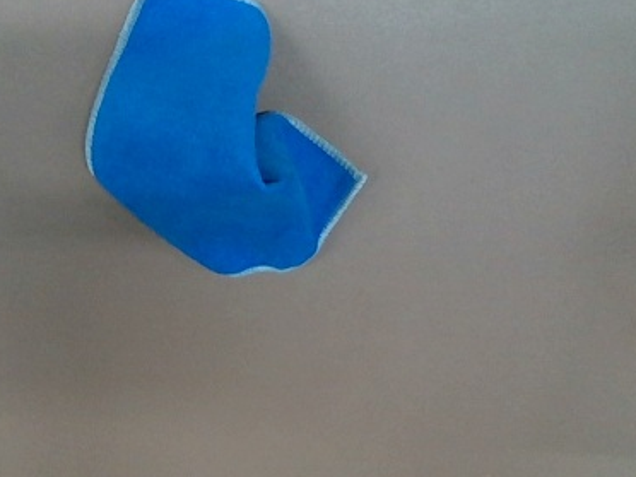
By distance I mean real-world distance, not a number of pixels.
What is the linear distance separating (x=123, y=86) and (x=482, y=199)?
0.840 feet

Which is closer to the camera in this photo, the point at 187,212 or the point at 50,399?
the point at 187,212

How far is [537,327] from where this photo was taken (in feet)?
1.689

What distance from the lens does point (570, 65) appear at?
0.447m

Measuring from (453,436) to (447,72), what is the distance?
0.949ft

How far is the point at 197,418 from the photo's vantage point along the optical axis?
1.746ft

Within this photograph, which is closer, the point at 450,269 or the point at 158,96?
the point at 158,96

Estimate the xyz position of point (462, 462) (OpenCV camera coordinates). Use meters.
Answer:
(0.118, 0.186, 0.557)

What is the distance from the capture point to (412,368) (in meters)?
0.523

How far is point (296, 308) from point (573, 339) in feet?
0.689

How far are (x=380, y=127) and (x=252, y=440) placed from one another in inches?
10.80

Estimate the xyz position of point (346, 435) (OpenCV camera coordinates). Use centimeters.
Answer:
(2.2, 16.1, 54.3)

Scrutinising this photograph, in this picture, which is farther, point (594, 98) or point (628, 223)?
point (628, 223)

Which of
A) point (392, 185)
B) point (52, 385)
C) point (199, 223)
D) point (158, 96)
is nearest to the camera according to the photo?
point (158, 96)

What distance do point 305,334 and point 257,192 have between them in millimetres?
163

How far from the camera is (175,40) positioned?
41.4 cm

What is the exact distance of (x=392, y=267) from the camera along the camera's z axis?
49.2cm

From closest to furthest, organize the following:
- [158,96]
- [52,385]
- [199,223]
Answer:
[158,96]
[199,223]
[52,385]

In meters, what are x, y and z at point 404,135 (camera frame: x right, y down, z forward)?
(0.057, -0.069, 0.459)

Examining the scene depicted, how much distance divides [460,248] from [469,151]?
0.071 metres

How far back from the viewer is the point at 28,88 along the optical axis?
1.420ft

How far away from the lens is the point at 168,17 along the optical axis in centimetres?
41.5

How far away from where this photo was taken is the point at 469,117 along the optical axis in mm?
456
